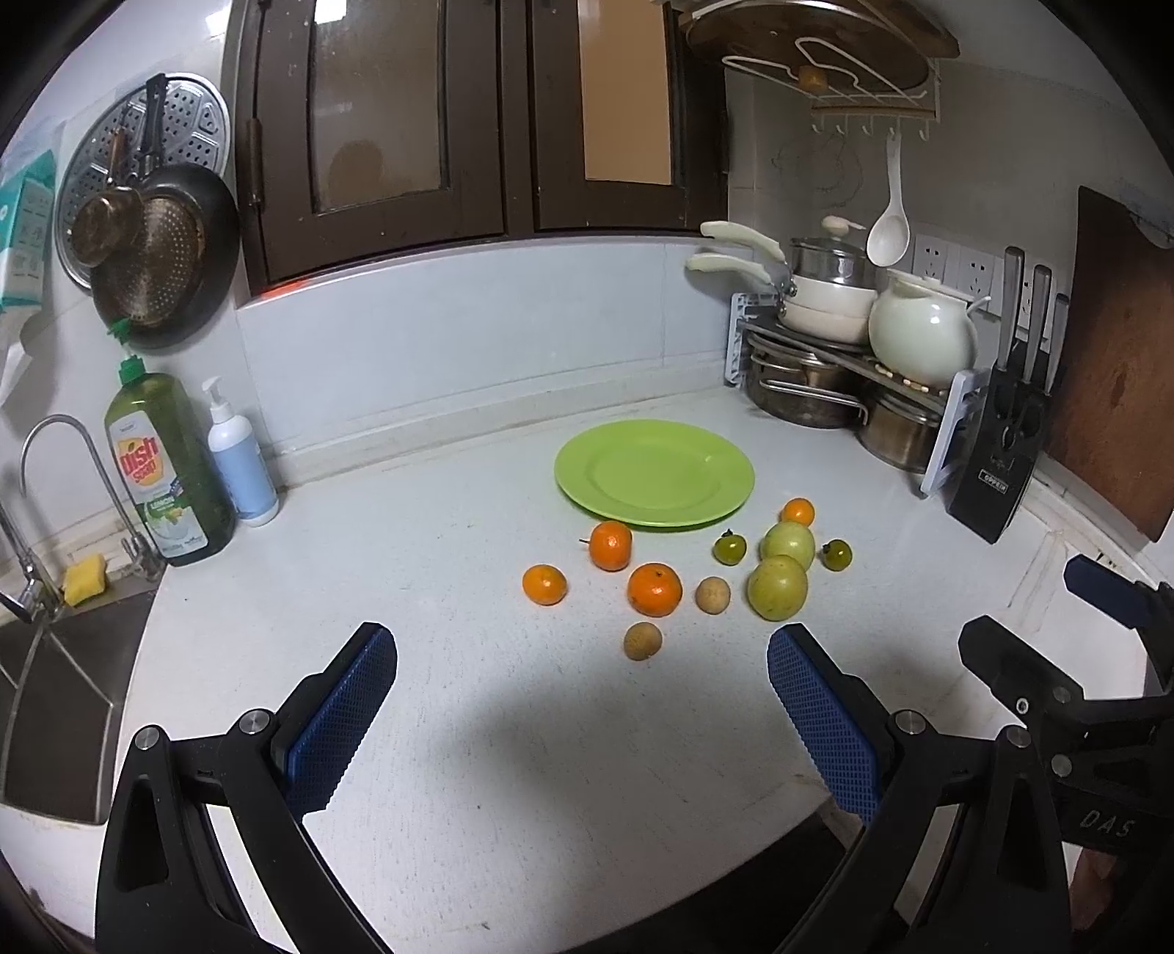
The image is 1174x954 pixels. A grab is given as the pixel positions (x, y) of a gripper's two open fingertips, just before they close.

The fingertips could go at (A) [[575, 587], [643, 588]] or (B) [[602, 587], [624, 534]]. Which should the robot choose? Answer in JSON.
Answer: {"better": "B", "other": "misses"}

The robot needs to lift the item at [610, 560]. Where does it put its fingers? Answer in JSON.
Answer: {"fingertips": [[578, 558], [642, 558]]}

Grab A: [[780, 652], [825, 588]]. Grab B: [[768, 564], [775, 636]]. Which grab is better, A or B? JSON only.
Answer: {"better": "B", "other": "slips"}

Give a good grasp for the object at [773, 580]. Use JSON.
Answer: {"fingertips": [[739, 586], [810, 609]]}

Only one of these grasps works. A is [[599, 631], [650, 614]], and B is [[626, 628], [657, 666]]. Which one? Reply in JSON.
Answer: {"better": "B", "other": "misses"}

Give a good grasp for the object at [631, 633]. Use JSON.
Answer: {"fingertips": [[615, 657], [666, 636]]}

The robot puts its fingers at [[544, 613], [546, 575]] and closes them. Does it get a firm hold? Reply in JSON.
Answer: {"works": true}

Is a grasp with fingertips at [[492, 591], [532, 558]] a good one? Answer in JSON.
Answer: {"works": false, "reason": "misses"}

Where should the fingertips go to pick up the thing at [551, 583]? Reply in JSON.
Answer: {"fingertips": [[511, 591], [579, 583]]}

